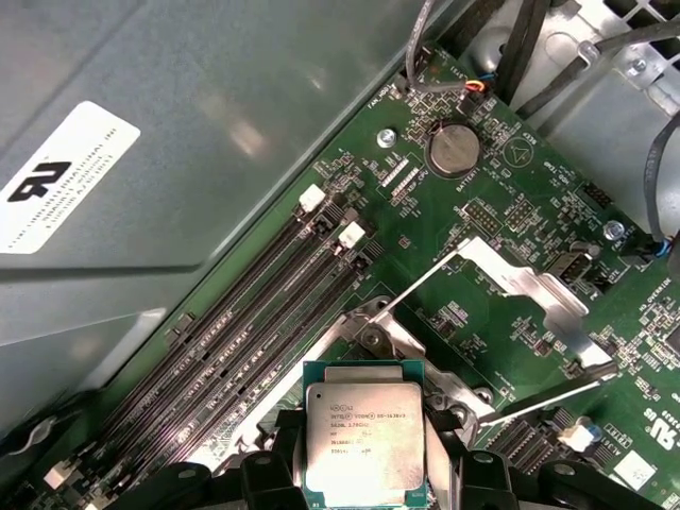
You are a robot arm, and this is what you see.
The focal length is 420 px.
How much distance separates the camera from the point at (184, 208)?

Roughly 11.5 cm.

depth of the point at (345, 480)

The point at (345, 480) sits about 14.3 cm away.

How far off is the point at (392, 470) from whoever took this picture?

The camera is 14.5 cm from the point at (392, 470).

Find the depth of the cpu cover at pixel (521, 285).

12.6 cm.

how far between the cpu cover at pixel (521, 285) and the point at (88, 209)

Roughly 11.4 cm in a straight line.

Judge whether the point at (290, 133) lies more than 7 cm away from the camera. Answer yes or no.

Yes.

